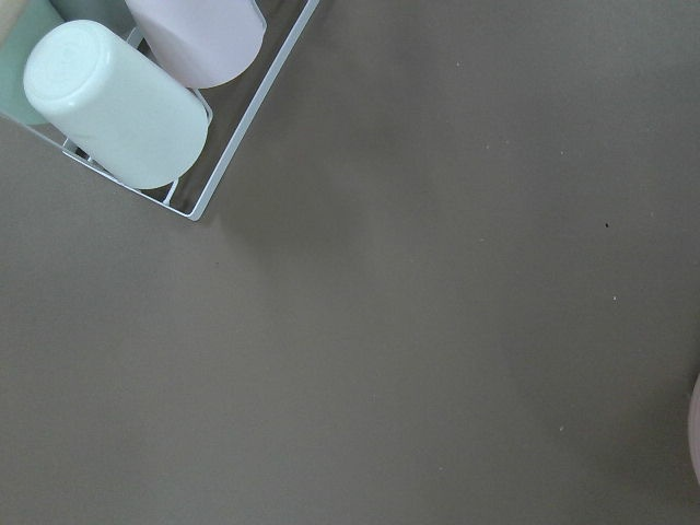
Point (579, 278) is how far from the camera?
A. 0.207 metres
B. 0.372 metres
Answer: B
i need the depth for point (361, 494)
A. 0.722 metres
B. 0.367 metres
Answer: B
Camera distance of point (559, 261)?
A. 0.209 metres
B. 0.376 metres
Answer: B
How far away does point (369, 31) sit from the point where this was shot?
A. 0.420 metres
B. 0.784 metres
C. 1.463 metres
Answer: A
